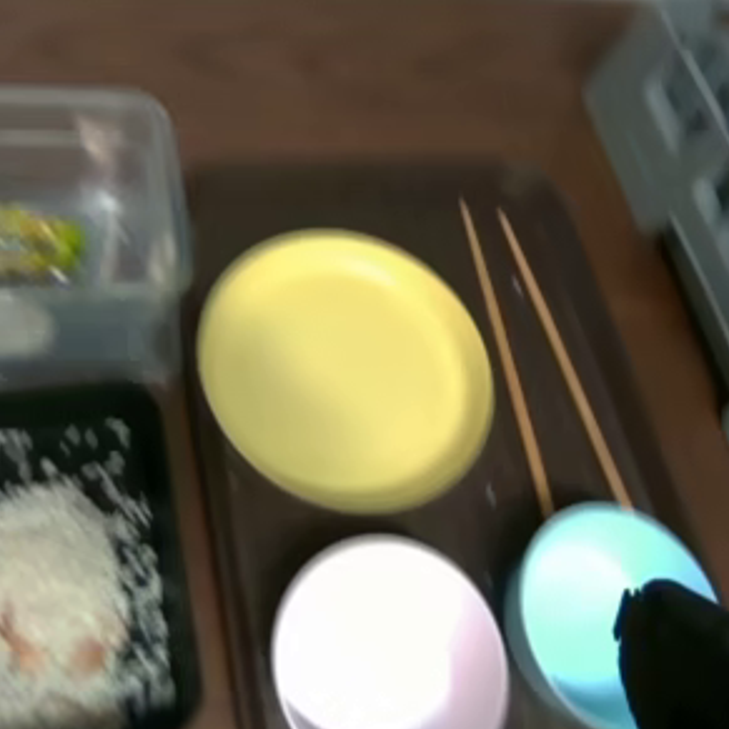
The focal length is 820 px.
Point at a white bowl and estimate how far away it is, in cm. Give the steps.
Location: (392, 675)
Edges: (274, 663), (507, 663)
Span in pixels = 507 - 274 = 233 px
Physical span: about 11.9 cm
Distance = focal length * physical span / span in pixels = 820 * 11.9 / 233 = 41.9 cm
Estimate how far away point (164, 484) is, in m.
0.443
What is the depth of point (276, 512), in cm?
46.6
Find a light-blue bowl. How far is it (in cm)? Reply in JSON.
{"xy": [602, 549], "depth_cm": 47.8}
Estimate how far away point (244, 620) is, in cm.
43.6
